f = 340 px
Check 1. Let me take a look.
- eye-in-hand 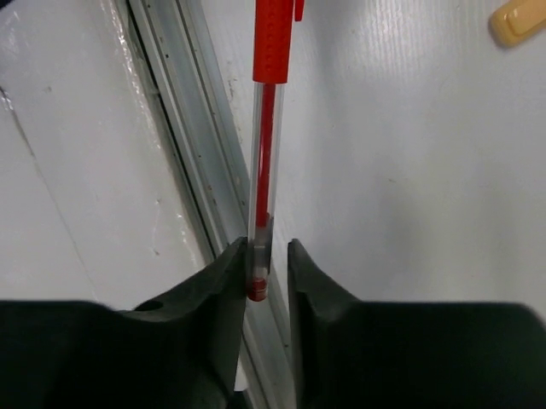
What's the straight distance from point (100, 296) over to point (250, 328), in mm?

About 172mm.

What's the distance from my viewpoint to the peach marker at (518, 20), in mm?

About 187mm.

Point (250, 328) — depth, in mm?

About 339mm.

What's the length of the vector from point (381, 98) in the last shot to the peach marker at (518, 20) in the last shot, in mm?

About 84mm.

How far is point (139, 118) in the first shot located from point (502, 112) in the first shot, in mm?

About 271mm.

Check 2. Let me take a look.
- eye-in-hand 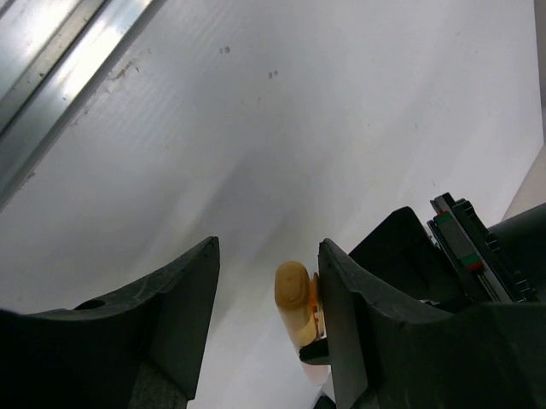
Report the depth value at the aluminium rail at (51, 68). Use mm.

About 173mm.

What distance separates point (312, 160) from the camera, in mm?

About 297mm.

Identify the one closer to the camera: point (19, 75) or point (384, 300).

Point (384, 300).

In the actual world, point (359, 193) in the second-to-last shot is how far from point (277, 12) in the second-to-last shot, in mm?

About 186mm.

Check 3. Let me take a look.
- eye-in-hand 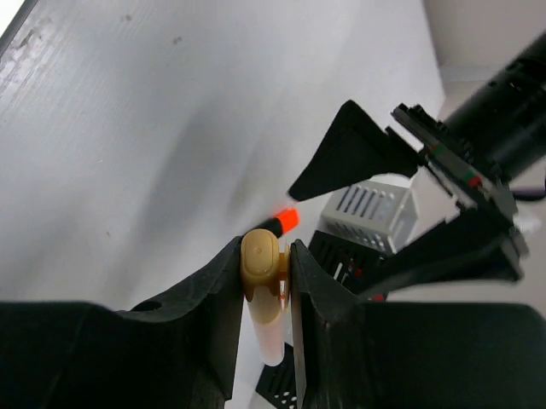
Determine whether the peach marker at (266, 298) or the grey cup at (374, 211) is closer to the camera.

The peach marker.

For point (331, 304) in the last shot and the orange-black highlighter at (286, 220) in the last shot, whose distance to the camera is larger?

The orange-black highlighter at (286, 220) in the last shot.

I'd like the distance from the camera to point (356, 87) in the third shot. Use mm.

About 489mm.

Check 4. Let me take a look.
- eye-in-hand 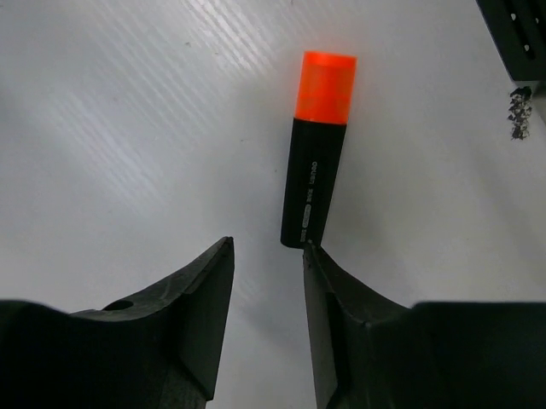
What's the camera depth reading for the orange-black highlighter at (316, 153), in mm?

About 170mm.

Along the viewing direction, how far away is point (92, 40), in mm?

About 165mm.

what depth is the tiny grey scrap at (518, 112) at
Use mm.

About 180mm.

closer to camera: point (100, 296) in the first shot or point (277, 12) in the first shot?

Point (277, 12) in the first shot.

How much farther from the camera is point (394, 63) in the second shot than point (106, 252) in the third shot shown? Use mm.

62mm.

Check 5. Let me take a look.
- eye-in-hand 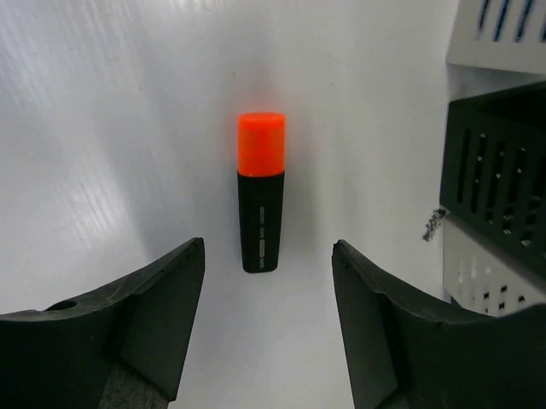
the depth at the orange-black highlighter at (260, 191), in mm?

About 193mm.

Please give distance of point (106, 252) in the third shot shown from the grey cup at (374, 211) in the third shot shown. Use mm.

About 328mm.

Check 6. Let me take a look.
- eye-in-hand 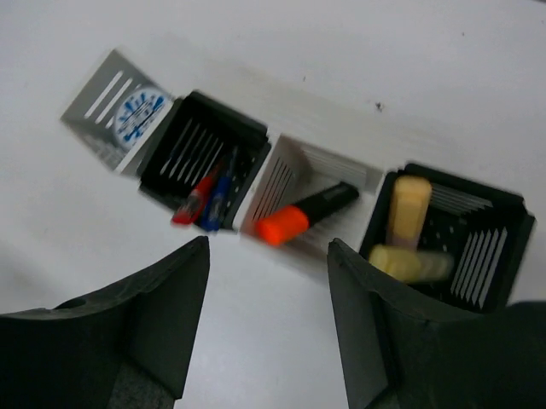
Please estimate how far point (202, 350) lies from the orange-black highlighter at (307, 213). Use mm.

About 182mm.

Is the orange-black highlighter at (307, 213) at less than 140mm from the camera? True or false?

False.

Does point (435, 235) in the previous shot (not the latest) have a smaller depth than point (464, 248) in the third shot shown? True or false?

False.

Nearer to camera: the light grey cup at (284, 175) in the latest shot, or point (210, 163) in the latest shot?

The light grey cup at (284, 175) in the latest shot.

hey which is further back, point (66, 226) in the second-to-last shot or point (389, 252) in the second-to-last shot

Point (389, 252) in the second-to-last shot.

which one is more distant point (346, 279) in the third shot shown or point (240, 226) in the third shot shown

Point (346, 279) in the third shot shown.

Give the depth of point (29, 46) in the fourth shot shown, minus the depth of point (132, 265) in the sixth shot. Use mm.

-192mm.

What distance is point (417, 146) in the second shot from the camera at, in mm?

About 397mm.

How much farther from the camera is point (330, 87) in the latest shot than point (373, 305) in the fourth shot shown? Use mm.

260mm.

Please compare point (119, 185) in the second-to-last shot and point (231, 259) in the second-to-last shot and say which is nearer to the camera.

Point (119, 185) in the second-to-last shot.

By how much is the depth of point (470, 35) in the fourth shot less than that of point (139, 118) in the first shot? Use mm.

113mm.

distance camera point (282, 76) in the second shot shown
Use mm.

About 252mm.

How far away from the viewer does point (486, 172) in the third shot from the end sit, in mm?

About 191mm.

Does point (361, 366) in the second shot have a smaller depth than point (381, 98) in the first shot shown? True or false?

True.

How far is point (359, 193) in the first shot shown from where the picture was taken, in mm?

About 259mm.

